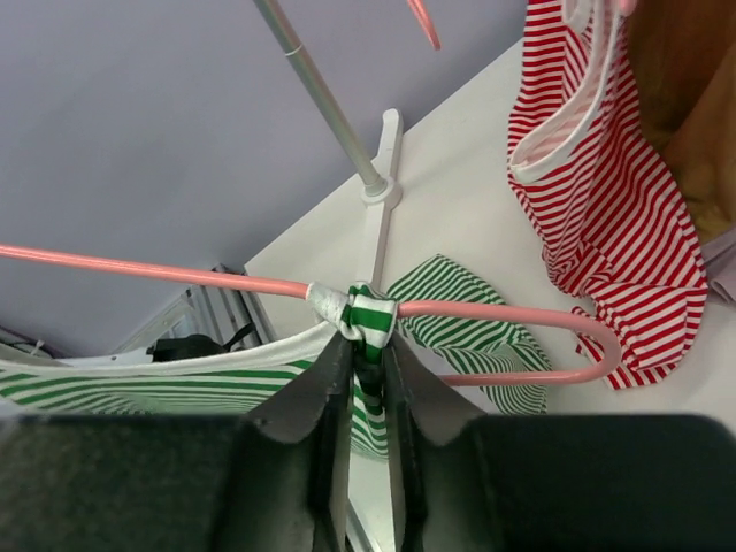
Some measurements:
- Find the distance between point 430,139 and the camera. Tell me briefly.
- About 71.7 cm.
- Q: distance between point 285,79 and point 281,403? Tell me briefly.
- approx 66.6 cm
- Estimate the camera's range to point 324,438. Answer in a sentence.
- Its depth is about 7.1 cm.
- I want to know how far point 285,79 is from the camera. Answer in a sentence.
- It's roughly 66.0 cm from the lens.
